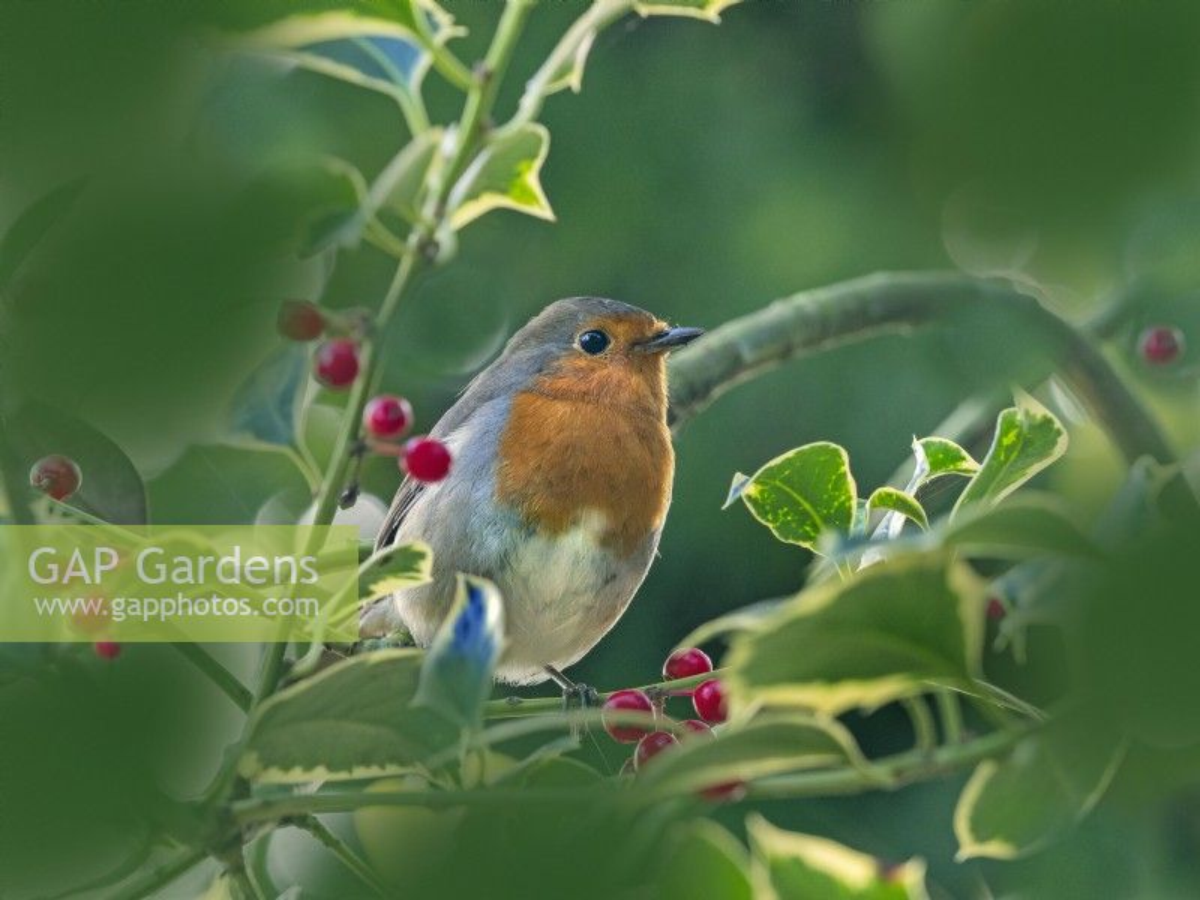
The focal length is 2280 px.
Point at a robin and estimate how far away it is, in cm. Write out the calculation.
Location: (546, 486)
Edges: (498, 678), (627, 303)
Apparent size = sqrt((627 - 498)^2 + (678 - 303)^2) = 397 px
Actual size: about 9.8 cm
Depth = focal length * actual size / apparent size = 2280 * 9.8 / 397 = 56.3 cm
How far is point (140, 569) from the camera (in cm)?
35.6
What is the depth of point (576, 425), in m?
0.572
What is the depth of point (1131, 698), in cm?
27.1
